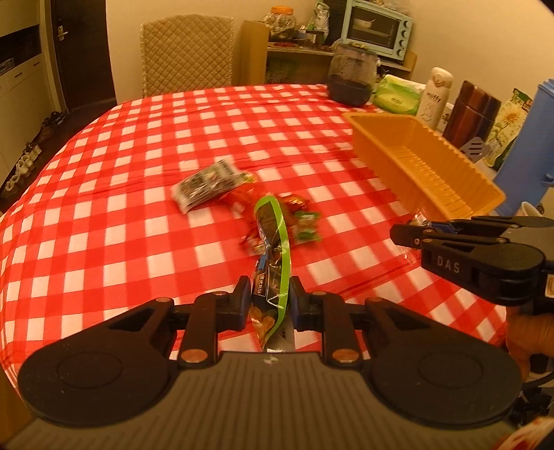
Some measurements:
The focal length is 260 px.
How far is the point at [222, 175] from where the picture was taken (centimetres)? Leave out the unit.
31.1
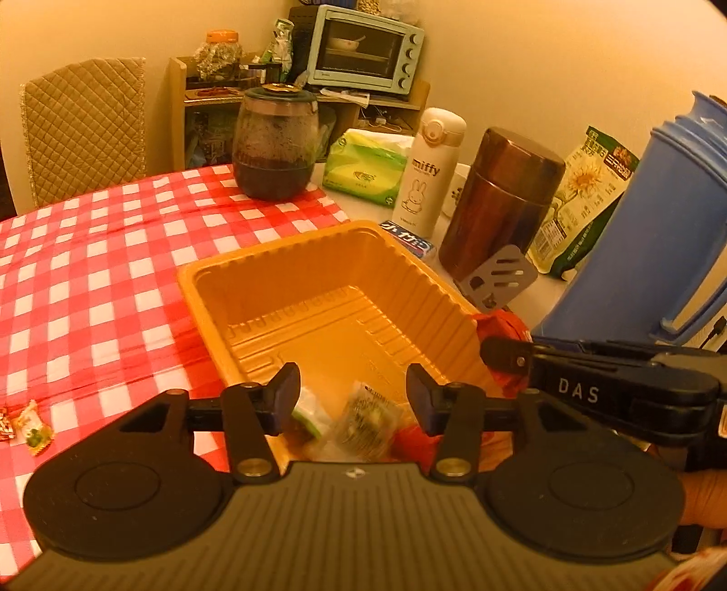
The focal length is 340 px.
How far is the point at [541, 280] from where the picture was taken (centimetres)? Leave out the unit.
48.8
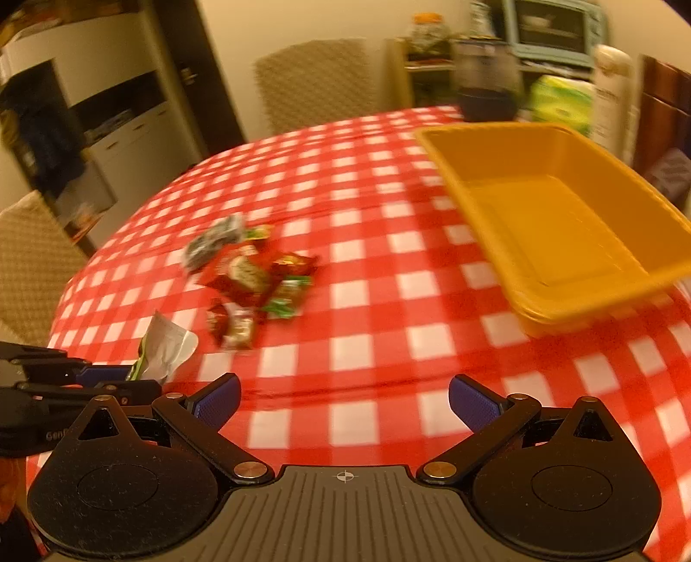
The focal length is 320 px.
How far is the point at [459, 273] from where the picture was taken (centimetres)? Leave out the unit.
25.2
